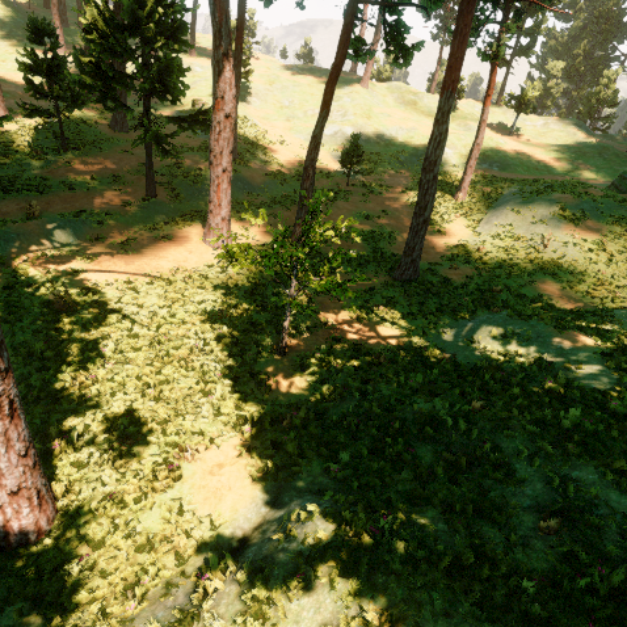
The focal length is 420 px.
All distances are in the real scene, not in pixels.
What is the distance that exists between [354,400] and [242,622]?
6005 millimetres

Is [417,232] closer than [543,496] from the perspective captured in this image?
No

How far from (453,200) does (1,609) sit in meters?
29.3

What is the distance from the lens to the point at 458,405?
9896mm

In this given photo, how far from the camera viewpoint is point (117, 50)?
17.3m

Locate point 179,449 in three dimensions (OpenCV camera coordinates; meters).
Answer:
(-3.19, 3.24, 10.13)

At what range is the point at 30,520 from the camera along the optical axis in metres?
7.90

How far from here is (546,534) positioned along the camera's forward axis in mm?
7034

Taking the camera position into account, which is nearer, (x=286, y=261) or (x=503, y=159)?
(x=286, y=261)

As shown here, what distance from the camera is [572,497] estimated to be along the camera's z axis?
294 inches

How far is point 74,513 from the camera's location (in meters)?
8.58

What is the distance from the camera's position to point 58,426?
1034 centimetres

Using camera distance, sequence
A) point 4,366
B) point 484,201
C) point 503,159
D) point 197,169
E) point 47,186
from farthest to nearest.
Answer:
1. point 503,159
2. point 484,201
3. point 197,169
4. point 47,186
5. point 4,366

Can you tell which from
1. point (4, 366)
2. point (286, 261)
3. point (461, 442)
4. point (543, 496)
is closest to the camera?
point (4, 366)

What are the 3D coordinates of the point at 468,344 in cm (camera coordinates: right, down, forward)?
(510, 101, 1352)

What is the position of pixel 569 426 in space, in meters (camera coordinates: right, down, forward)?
(5.34, 2.36, 8.52)

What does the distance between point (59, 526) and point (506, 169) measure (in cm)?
3871

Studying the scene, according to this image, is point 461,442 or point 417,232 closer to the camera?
point 461,442

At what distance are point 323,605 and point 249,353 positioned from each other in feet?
26.8

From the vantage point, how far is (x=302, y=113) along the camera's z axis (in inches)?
1622

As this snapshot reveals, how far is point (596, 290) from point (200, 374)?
1663 cm

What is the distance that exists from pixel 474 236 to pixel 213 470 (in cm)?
1997

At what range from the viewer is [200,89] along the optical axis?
137 ft
